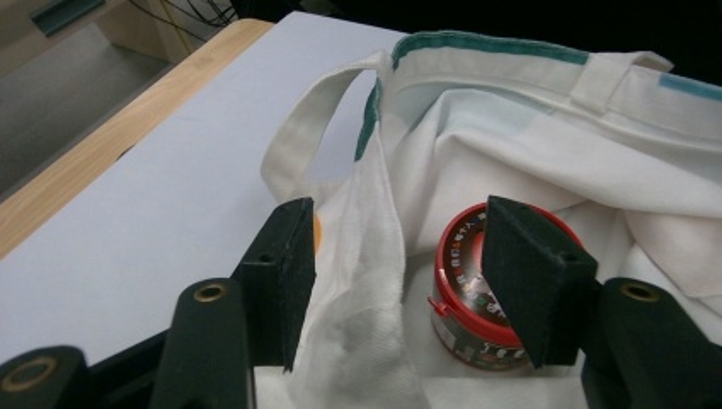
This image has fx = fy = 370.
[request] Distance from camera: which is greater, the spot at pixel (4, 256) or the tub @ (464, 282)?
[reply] The spot at pixel (4, 256)
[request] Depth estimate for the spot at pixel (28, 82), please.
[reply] 156.8 centimetres
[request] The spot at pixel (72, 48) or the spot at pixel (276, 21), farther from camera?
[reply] The spot at pixel (72, 48)
